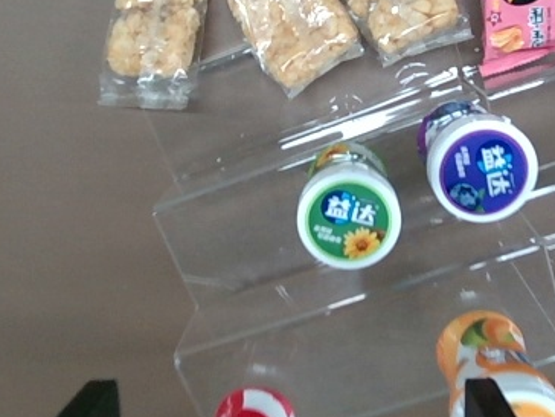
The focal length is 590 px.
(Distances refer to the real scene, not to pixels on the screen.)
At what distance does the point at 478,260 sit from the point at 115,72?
12.62 inches

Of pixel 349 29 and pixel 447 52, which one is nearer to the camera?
pixel 349 29

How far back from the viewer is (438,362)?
1.119ft

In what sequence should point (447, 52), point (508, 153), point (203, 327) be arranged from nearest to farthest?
point (508, 153)
point (447, 52)
point (203, 327)

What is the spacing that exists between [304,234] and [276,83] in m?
0.182

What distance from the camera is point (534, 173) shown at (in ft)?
0.943

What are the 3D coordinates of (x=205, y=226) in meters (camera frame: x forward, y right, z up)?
(0.501, -0.059, -0.015)

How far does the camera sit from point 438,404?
525 millimetres

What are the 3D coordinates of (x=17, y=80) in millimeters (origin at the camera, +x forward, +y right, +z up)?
(484, -206, 103)

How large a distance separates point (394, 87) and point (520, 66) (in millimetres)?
97

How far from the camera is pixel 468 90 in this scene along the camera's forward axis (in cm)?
41.7

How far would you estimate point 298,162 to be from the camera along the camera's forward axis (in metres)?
0.464

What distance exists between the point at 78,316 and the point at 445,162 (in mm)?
379

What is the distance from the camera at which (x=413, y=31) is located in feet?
1.244

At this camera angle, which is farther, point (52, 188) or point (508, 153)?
point (52, 188)

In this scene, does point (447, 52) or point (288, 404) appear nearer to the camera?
point (288, 404)

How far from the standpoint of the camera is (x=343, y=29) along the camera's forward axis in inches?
15.29

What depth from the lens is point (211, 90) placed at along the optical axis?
0.465 m

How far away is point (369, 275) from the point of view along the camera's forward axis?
0.495m

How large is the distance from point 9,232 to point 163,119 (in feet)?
0.560

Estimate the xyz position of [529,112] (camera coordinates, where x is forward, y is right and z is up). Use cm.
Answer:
(44.0, 19.7, 7.5)

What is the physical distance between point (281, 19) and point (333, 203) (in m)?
0.169

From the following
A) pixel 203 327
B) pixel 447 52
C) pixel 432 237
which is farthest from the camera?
pixel 203 327
